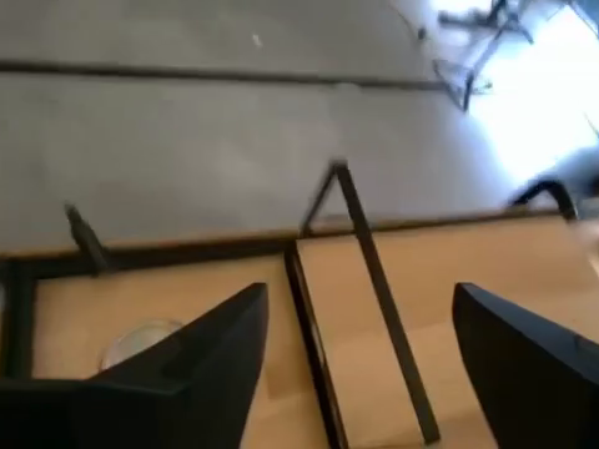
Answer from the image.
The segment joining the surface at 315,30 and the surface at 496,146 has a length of 115.0 centimetres.
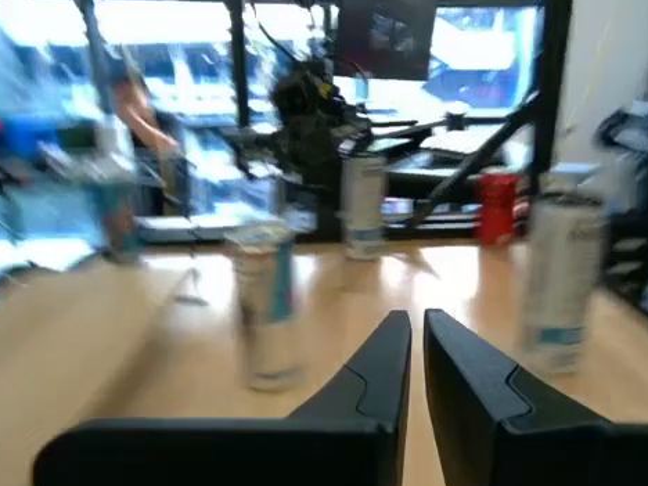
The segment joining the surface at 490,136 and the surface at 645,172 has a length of 30.1 centimetres.
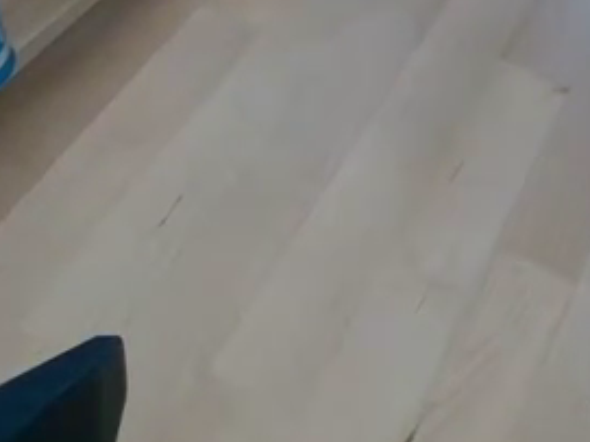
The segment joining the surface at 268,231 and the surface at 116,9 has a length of 19.4 centimetres.
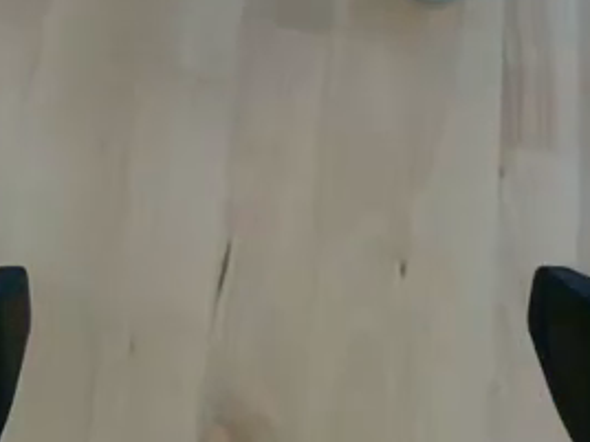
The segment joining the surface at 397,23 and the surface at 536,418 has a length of 20.9 centimetres.
